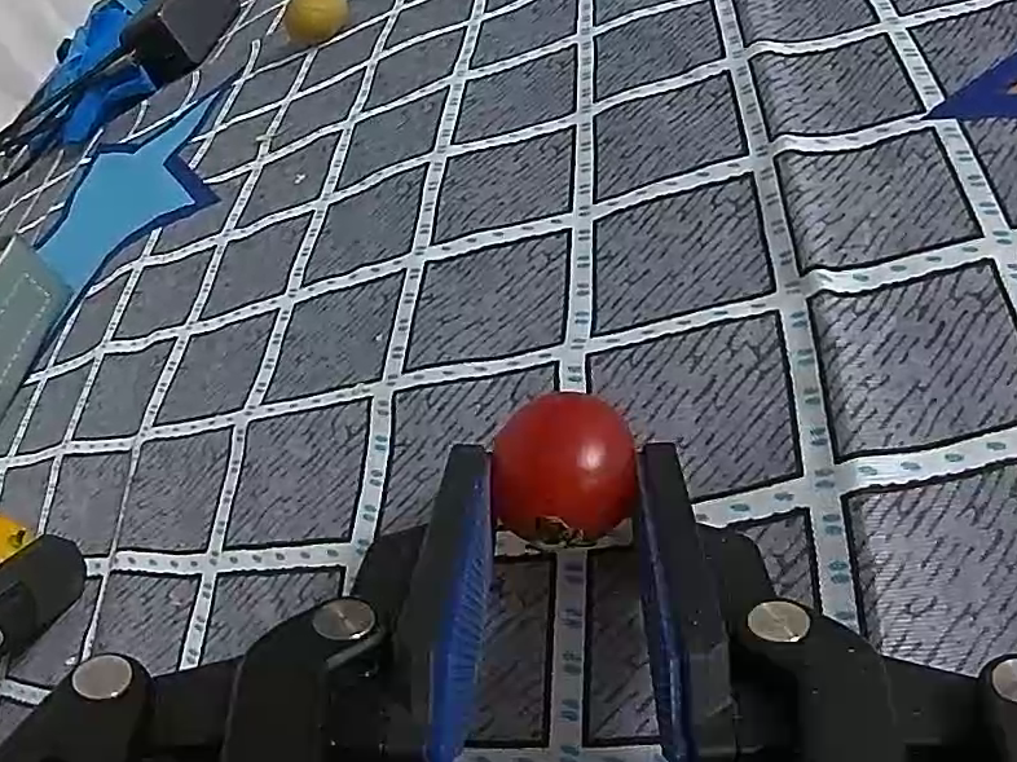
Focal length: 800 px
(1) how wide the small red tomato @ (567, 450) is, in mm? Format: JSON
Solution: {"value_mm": 21}
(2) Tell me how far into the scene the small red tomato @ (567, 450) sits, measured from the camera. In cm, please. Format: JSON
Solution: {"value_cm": 11.0}
